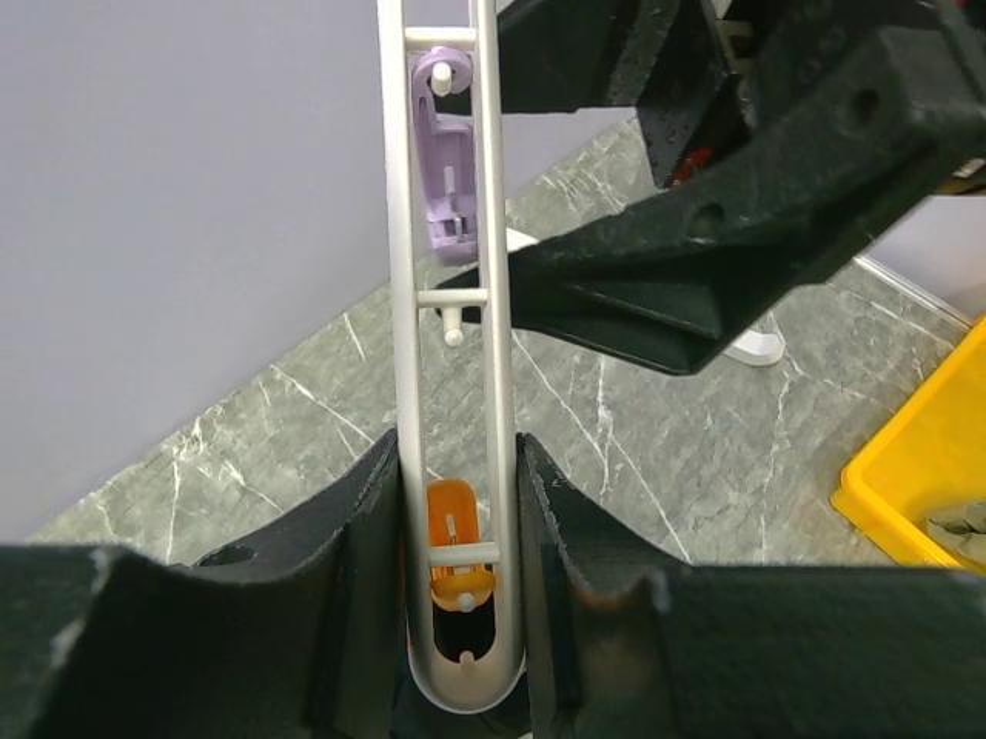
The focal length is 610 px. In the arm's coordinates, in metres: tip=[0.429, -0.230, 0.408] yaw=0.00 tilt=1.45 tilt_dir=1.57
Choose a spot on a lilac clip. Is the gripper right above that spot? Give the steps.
Lilac clip: pixel (447, 154)
Spot straight below the gripper: (466, 445)
Offset right in the image ≈ -0.007 m
Offset up in the image ≈ 0.063 m
Image right, in the arm's axes = (cos(yaw), sin(yaw)) = (cos(0.00), sin(0.00)) = (1.000, 0.000)
Image up, in the arm's axes = (-sin(yaw), cos(yaw)) = (0.000, 1.000)
Move = offset right × image right + offset up × image up = -0.007 × (1.000, 0.000) + 0.063 × (0.000, 1.000) = (-0.007, 0.063) m
Goal = tip + move = (0.429, -0.230) + (-0.007, 0.063) = (0.422, -0.167) m
Distance to move = √((-0.007)² + 0.063²) = 0.063 m
Lined up (within 0.02 m)? 0.063 ≥ 0.02, so no
